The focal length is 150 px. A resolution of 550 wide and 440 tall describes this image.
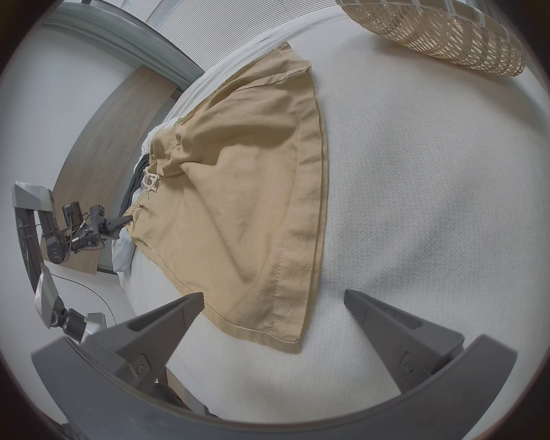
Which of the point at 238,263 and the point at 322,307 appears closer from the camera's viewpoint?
the point at 322,307

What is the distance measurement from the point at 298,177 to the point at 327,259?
0.062 metres

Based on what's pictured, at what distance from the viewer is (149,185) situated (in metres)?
0.313

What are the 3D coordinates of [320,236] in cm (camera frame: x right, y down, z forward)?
(2.8, 1.0, 9.0)

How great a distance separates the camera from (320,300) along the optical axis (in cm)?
7.9

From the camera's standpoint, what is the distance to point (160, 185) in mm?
287

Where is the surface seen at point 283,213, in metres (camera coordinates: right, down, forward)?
(0.006, -0.005, 0.109)

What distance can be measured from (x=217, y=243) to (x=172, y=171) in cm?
16.2

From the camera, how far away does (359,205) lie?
0.264 feet

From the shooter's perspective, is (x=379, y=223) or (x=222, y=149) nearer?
(x=379, y=223)

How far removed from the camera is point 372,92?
87 millimetres

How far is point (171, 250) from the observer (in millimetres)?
194

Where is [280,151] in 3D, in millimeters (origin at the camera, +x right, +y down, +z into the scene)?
(5, -61, 127)

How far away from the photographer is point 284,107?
120 millimetres

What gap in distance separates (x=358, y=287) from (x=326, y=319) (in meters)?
0.026

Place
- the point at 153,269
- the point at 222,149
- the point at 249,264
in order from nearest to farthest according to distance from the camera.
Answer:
the point at 249,264
the point at 222,149
the point at 153,269

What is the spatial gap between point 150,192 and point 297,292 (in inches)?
15.96

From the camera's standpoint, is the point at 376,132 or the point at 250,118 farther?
the point at 250,118

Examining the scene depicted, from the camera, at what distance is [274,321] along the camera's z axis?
8.8cm

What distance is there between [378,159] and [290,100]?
3.84 inches

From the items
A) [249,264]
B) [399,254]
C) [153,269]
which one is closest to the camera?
[399,254]

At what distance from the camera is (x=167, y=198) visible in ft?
0.802

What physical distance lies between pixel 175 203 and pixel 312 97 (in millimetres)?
241
